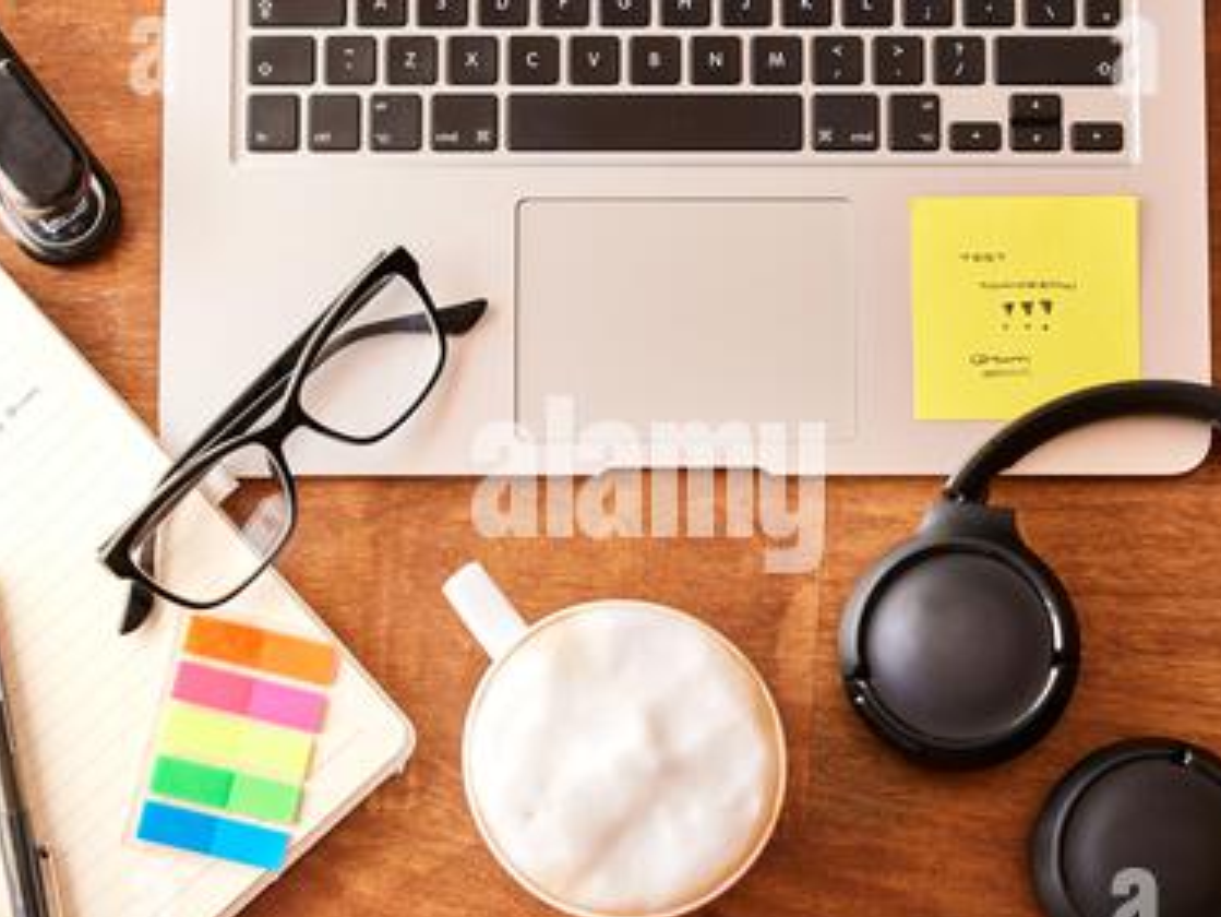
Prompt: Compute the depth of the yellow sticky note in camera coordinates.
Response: 83 cm

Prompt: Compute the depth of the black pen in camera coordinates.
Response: 80 cm

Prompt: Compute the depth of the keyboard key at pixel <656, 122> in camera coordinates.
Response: 82 cm

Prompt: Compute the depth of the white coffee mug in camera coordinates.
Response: 76 cm

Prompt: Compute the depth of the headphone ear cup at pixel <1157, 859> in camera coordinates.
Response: 78 cm

